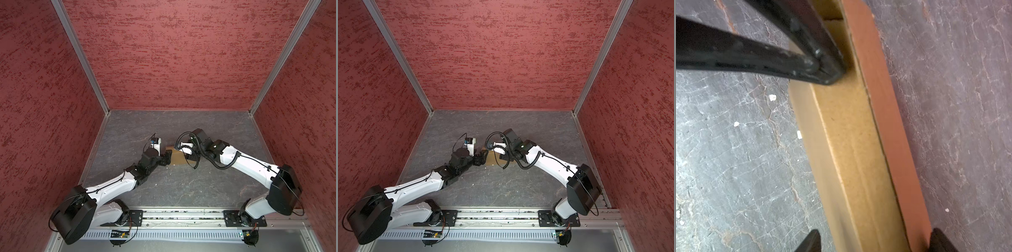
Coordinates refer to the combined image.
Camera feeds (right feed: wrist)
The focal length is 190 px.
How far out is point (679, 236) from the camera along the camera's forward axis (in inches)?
7.67

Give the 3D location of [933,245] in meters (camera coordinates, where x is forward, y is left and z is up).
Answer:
(0.080, -0.041, -0.052)

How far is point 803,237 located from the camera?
0.219 m

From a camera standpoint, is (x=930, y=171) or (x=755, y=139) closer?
(x=755, y=139)

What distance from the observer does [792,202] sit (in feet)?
0.721

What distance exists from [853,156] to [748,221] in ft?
0.574

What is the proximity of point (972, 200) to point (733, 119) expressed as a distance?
356 millimetres

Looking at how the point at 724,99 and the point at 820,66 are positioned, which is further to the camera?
the point at 724,99

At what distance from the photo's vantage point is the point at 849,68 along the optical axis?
88mm

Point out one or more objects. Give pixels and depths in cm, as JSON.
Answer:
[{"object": "box", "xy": [856, 144], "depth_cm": 8.9}]

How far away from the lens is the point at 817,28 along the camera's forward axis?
7.0cm

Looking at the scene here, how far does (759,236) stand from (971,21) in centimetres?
44.3

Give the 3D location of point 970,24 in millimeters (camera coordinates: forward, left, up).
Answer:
(318, -230, 173)

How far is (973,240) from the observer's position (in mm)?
278

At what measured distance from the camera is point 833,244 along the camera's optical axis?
0.226m

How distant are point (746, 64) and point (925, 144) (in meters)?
0.256

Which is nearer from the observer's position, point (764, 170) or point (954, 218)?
point (764, 170)

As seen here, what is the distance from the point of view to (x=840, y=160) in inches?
3.69
